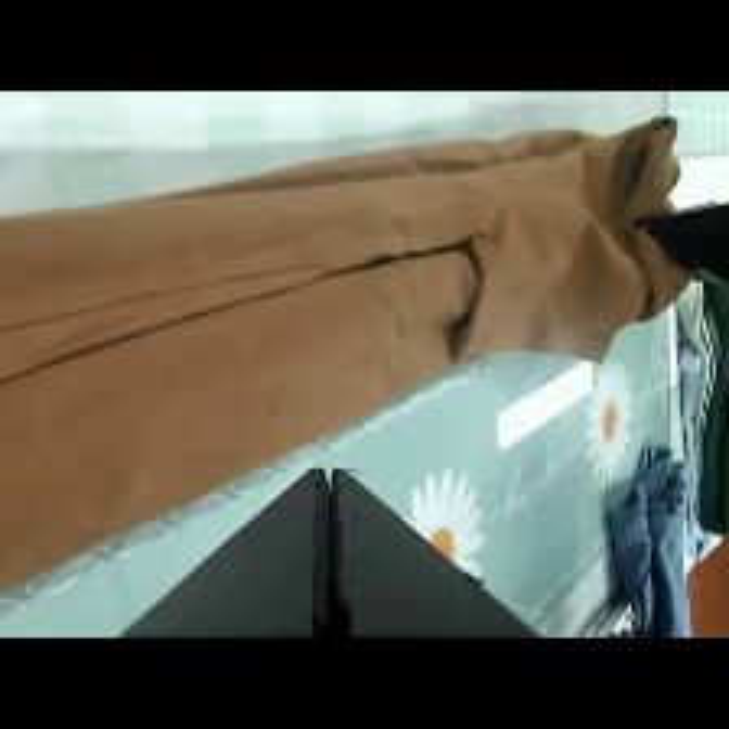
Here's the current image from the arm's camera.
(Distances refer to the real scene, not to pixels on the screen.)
**The spot at (489, 473) from the spot at (597, 229), distance?**
roughly 19.8 centimeters

**what is distance of the spot at (219, 460) to the camera**
roughly 36.9 centimeters

**I'd like the distance from the camera to the spot at (515, 580).**
roughly 61.3 centimeters

**Measure the straight-line distance from the spot at (105, 369) to the spot at (515, 580).**
roughly 41.0 centimeters

**From the camera's point of view, is the spot at (37, 330) or the spot at (600, 424) farther away?**
the spot at (600, 424)

**is the spot at (105, 369) behind the spot at (489, 473) depth-wise
Answer yes or no.**
no

**How far back from the lens is the spot at (597, 229)?**
roughly 58.0 centimeters

**Please determine how far apart the spot at (37, 330) and the spot at (600, 424) are.**
roughly 56.9 centimeters

